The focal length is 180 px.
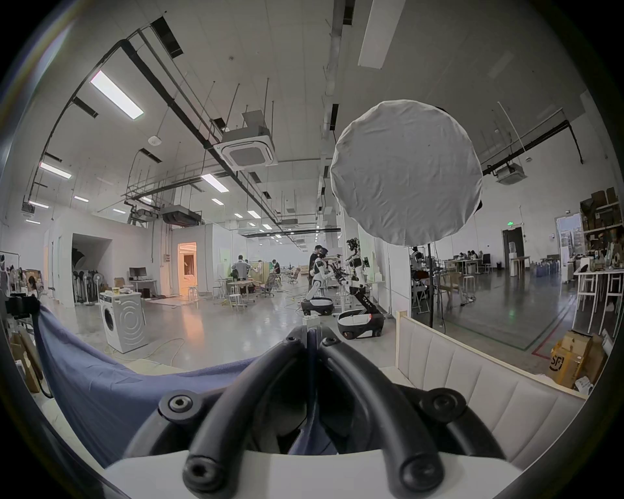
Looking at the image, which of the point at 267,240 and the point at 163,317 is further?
the point at 267,240

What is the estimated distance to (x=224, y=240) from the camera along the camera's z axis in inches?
278.95

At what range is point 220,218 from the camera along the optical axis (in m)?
7.440

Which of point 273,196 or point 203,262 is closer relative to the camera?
point 203,262

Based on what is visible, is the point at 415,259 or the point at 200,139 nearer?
the point at 200,139

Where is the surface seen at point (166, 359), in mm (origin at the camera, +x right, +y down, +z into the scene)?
(-1941, 1463, 1660)

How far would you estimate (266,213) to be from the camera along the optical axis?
7.475 meters

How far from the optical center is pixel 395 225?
3.310ft

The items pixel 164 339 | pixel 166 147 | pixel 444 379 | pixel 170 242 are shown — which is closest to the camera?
pixel 444 379

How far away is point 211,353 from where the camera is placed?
210.5cm

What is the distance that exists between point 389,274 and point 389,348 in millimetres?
1614

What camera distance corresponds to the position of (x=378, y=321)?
2495mm

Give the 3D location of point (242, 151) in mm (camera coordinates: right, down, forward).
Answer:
(-1270, -1789, 2893)

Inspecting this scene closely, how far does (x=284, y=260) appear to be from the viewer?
731.2 cm

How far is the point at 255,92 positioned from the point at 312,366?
5168mm

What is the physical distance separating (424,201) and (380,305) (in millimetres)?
3484

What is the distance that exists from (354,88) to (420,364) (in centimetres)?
512.3

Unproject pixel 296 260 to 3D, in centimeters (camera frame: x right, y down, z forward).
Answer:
(-61.1, 41.4, 731.3)

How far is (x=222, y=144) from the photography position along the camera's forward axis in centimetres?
261.5

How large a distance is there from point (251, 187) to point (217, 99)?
3.413 meters

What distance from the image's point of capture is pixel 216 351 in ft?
7.244

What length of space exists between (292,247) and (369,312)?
16.917 feet

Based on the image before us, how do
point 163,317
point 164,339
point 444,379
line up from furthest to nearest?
point 163,317 → point 164,339 → point 444,379
